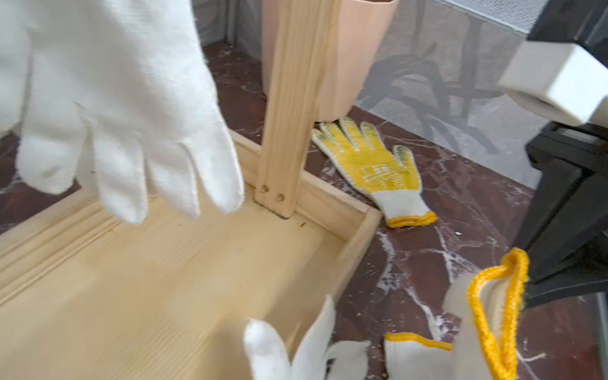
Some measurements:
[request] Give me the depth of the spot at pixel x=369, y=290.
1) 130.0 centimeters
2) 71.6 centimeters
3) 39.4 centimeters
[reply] 3) 39.4 centimeters
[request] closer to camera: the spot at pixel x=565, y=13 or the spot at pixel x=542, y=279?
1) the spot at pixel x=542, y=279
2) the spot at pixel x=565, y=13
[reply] 2) the spot at pixel x=565, y=13
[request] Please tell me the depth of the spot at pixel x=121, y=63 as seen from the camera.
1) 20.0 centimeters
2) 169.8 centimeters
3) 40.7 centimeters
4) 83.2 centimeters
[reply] 1) 20.0 centimeters
